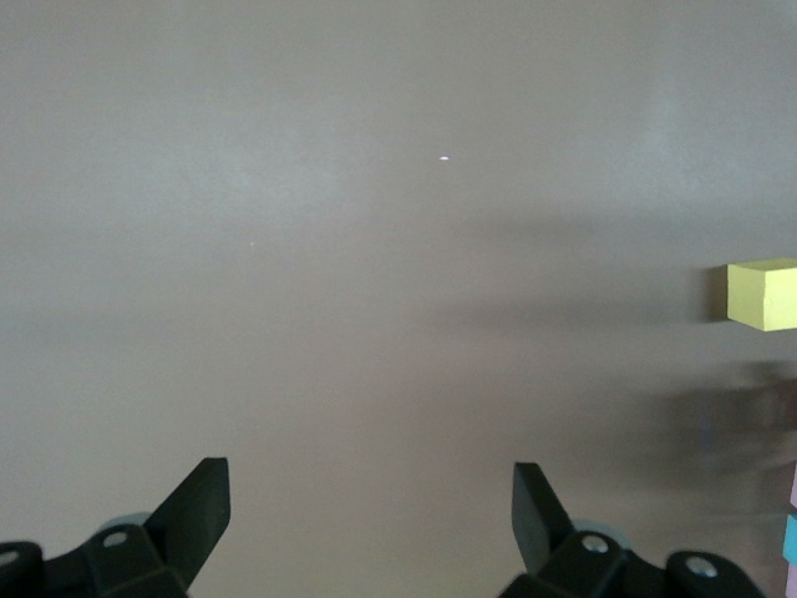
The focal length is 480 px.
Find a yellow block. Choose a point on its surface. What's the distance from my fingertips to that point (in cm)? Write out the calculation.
Where the fingertips would meet: at (372, 487), depth ≈ 16.4 cm
Yellow block: at (762, 287), depth ≈ 49.1 cm
Ahead = object depth - fingertip depth = 49.1 - 16.4 = 32.7 cm
Right of the fingertips ≈ 38.0 cm
Down from the fingertips ≈ -8.0 cm
Straight-line distance = √(ahead² + right² + down²) = √(32.7² + 38.0² + (-8.0)²) = 50.8 cm
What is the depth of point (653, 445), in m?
0.591
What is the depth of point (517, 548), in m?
0.624
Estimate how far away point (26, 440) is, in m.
0.602
